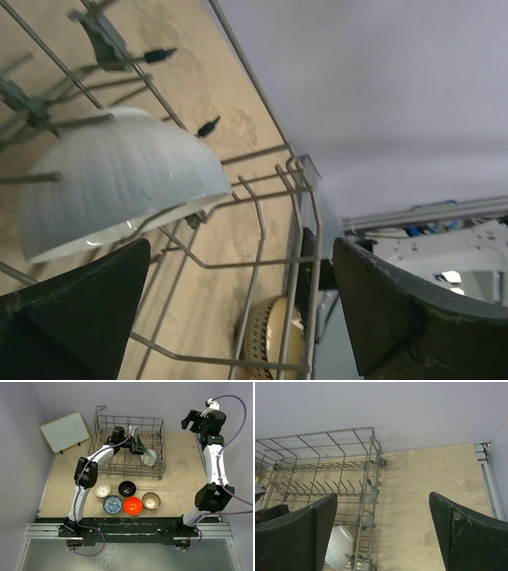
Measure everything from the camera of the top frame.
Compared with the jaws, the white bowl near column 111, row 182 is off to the left.
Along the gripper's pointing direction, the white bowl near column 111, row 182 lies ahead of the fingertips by 0.6 in.
